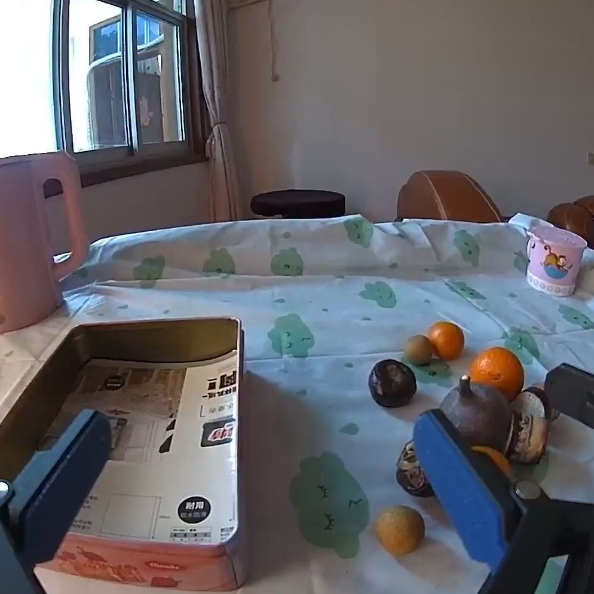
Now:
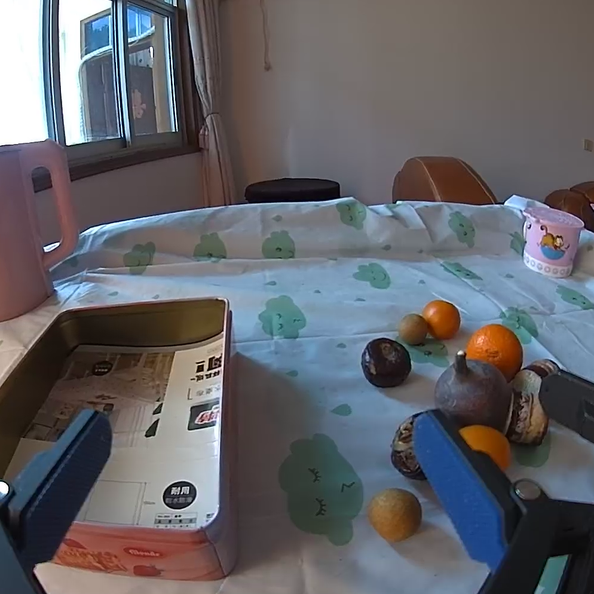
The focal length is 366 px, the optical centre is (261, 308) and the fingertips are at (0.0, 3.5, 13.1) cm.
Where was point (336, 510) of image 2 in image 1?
[343, 525]
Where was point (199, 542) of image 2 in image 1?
[218, 556]
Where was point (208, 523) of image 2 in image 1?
[226, 537]
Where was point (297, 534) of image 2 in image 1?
[306, 548]
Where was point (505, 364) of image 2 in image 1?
[506, 386]
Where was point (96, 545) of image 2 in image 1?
[116, 558]
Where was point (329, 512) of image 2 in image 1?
[337, 527]
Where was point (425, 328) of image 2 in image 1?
[430, 349]
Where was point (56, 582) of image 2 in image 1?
out of view
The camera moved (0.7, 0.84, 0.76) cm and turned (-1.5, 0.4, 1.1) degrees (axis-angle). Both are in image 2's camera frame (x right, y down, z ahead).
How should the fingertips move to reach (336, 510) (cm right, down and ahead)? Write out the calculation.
Match in image 1: (343, 525)
Lens distortion: too large to triangulate
Depth by eye ≈ 16.1 cm
Right of the camera ≈ 3.8 cm
Down from the camera ≈ 10.1 cm
Offset = (right, down, depth) - fingertips = (3.8, 10.1, 16.1) - (0.0, 3.5, 13.1) = (3.8, 6.6, 3.0) cm
Between the fingers? no
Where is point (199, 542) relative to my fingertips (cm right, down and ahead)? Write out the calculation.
Match in image 1: (218, 556)
Lens distortion: too large to triangulate
Depth by eye ≈ 11.5 cm
Right of the camera ≈ -2.3 cm
Down from the camera ≈ 8.7 cm
Offset = (right, down, depth) - fingertips = (-2.3, 8.7, 11.5) - (0.0, 3.5, 13.1) = (-2.3, 5.2, -1.6) cm
Between the fingers? no
